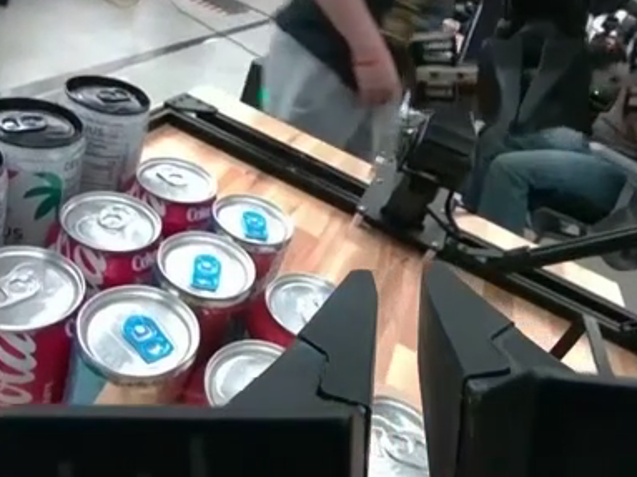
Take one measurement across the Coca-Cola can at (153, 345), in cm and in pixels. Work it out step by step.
True span ~ 5.0 cm
Edge pixels: (75, 345), (197, 345)
Apparent span = 197 - 75 = 122 px
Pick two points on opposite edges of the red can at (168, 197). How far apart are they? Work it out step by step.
True span ~ 4.7 cm
Edge pixels: (138, 197), (213, 197)
Apparent span = 213 - 138 = 75 px
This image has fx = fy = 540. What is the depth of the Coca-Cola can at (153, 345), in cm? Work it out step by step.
Depth = focal length * true span / apparent span = 540 * 5.0 / 122 = 22.1 cm
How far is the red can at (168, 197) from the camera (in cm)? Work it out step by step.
Depth = focal length * true span / apparent span = 540 * 4.7 / 75 = 33.8 cm
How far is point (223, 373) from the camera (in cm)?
24.5
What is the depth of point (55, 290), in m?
0.251
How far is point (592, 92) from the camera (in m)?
0.359
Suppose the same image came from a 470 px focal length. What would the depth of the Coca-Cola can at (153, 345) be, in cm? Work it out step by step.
Depth = focal length * true span / apparent span = 470 * 5.0 / 122 = 19.3 cm
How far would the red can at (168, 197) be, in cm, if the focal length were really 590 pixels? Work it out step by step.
Depth = focal length * true span / apparent span = 590 * 4.7 / 75 = 37.0 cm
